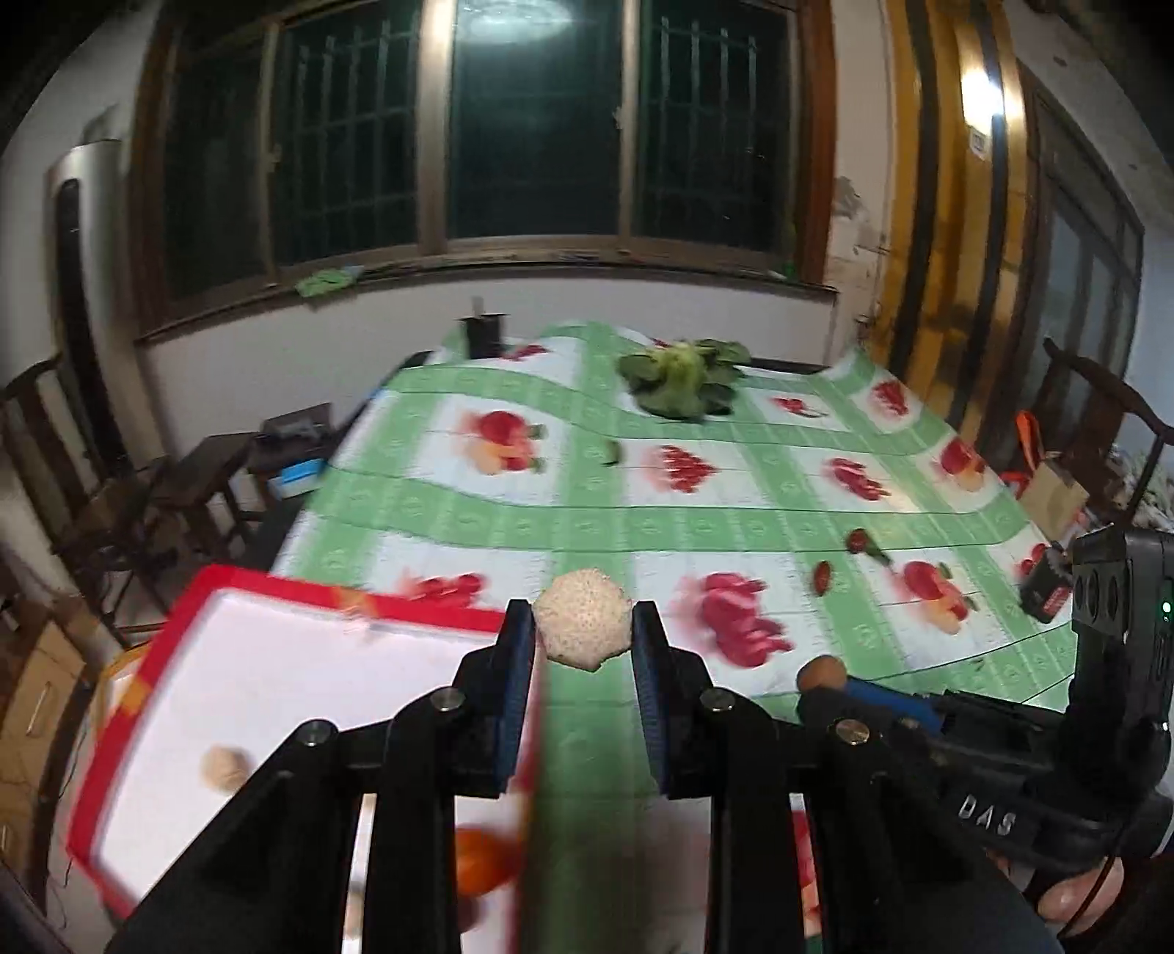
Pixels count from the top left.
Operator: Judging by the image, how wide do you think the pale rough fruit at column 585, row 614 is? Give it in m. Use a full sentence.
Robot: The breadth of the pale rough fruit at column 585, row 614 is about 0.024 metres.
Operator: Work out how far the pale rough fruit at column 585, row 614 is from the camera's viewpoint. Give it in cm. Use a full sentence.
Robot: In this image, the depth of the pale rough fruit at column 585, row 614 is roughly 11.1 centimetres.
